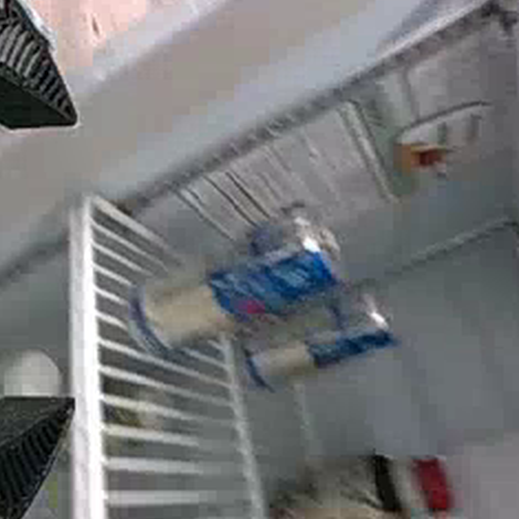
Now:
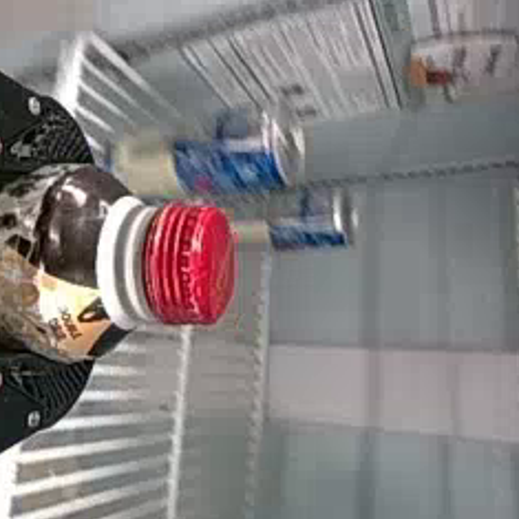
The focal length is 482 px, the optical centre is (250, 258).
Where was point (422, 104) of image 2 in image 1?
[416, 189]
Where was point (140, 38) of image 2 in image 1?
[138, 191]
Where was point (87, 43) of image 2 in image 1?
[92, 205]
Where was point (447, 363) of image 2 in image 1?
out of view
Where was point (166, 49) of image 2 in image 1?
[166, 196]
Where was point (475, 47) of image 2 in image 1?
[456, 120]
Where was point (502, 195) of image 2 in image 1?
[509, 256]
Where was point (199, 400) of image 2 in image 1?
out of view
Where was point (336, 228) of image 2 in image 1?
[378, 326]
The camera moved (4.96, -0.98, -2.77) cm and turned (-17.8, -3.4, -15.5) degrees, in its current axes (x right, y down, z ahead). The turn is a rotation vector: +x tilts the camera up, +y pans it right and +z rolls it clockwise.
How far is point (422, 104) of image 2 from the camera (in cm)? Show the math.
Same point in image 1: (416, 189)
Lens distortion: small
Corrected for the turn = (416, 189) rotated by (17.8, 3.4, 15.5) degrees = (500, 81)
Parallax in x = 500 - 422 = 78 px
Pixels from centre = 500 - 250 = 250 px
Depth = (focal length * move right - pixels from centre * move ahead) / parallax = (482 * 4.96 - 250 * (-2.77)) / 78 = (2390.72 - (-692.5)) / 78 = 3083.22 / 78 = 39.5 cm
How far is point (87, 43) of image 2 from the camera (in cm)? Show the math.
Same point in image 1: (92, 205)
Lens distortion: small
Corrected for the turn = (92, 205) rotated by (17.8, 3.4, 15.5) degrees = (151, 5)
Parallax in x = 151 - 87 = 64 px
Pixels from centre = 151 - 250 = -99 px
Depth = (focal length * move right - pixels from centre * move ahead) / parallax = (482 * 4.96 - (-99) * (-2.77)) / 64 = (2390.72 - 274.23) / 64 = 2116.49 / 64 = 33.1 cm
